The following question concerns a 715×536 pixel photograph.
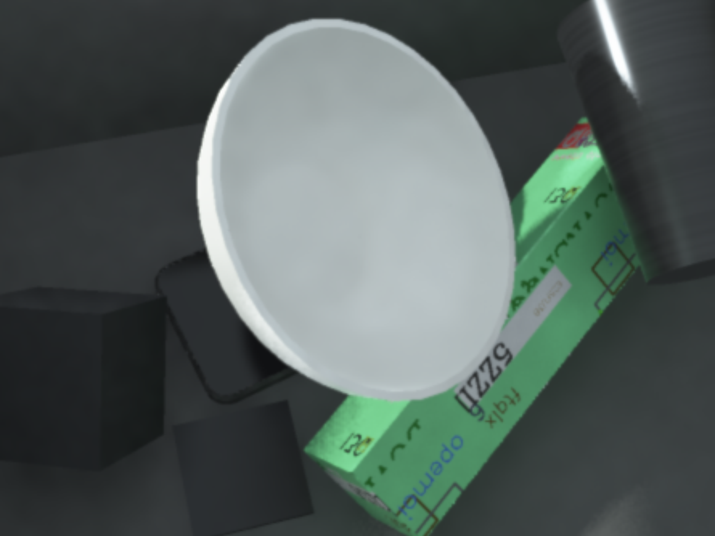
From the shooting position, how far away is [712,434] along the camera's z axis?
0.490 m

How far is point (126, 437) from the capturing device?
43.5 cm

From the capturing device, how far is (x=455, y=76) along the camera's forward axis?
56.2 cm

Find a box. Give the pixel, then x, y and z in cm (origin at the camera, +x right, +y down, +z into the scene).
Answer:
(540,328), at (7.3, 2.4, 45.2)

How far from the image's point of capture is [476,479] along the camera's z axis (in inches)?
18.85

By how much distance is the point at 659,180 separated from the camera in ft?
1.348

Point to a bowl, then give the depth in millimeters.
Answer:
(357,212), 421 millimeters

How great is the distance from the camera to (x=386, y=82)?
16.23 inches

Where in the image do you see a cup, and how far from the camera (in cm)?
[674, 121], 40.8 cm

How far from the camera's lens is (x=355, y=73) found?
407mm
